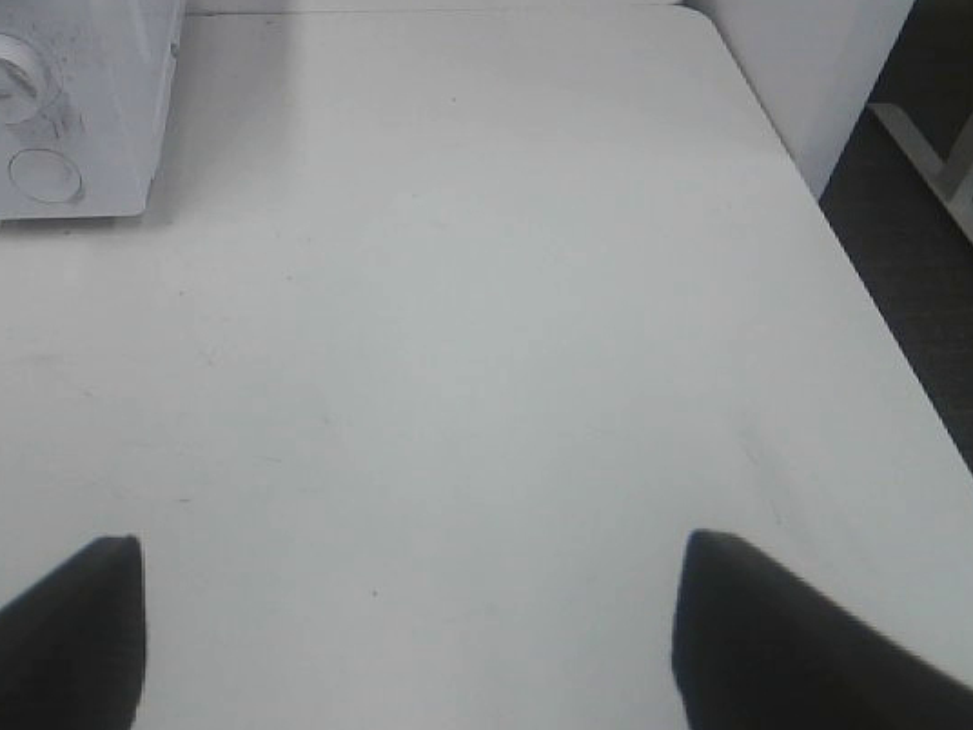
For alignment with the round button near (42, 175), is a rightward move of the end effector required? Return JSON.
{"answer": false}
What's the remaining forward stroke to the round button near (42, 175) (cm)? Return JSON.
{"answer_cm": 39.2}
